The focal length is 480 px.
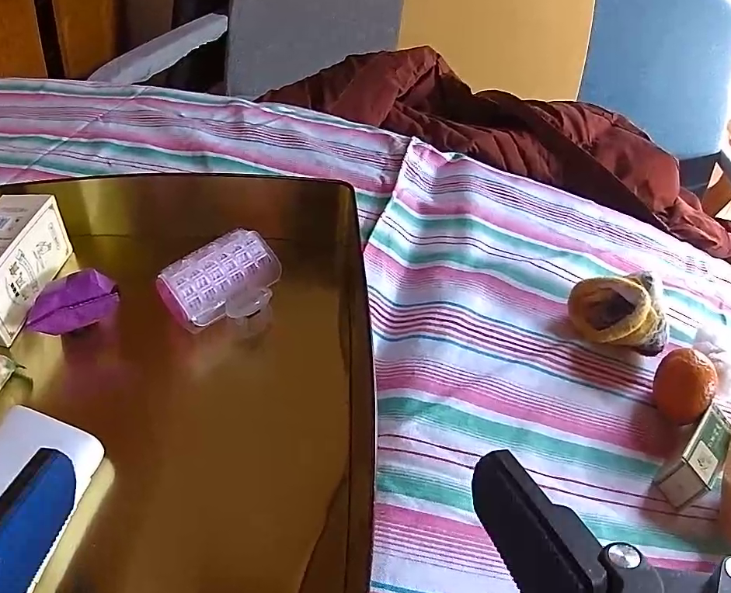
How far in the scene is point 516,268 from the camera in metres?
0.346

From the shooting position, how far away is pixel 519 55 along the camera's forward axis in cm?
82.3

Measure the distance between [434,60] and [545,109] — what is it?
0.523 feet

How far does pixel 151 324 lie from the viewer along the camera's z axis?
0.869 ft

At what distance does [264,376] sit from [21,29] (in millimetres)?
1149

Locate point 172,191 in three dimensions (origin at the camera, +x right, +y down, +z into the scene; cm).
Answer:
(-12.8, -7.2, 29.8)

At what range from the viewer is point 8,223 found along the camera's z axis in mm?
241

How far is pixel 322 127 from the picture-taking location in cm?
46.9

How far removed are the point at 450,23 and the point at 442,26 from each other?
0.054 feet

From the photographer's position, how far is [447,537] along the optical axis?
200 millimetres

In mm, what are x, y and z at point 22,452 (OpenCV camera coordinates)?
(-152, 71, 167)

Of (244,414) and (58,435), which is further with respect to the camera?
(244,414)

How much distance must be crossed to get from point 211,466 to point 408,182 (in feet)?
0.966

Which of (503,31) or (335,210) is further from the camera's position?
(503,31)

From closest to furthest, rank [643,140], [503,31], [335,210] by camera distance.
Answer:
[335,210] → [643,140] → [503,31]

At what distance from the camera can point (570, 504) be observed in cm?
22.2

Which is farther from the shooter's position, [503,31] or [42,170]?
[503,31]

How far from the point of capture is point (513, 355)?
0.947 ft

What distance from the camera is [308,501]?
0.207 m

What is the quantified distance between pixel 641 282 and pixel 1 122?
2.331ft

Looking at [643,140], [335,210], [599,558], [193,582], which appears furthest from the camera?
[643,140]

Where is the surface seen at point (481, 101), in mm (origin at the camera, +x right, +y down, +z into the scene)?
(156, -246, 565)

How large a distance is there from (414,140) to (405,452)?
0.336 metres
